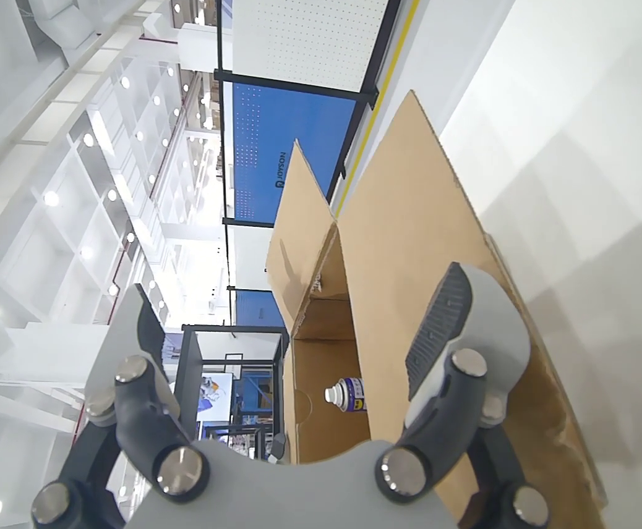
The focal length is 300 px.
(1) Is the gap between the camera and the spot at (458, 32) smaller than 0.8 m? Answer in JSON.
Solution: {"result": false}
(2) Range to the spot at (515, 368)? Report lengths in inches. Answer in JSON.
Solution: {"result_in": 3.1}
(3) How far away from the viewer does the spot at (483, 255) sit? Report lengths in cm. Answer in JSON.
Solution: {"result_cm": 11.3}
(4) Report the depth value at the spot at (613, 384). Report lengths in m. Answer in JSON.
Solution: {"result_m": 0.195}
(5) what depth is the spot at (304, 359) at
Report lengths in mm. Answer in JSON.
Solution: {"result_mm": 496}
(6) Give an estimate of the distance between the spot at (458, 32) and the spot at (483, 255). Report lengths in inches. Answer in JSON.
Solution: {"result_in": 65.1}
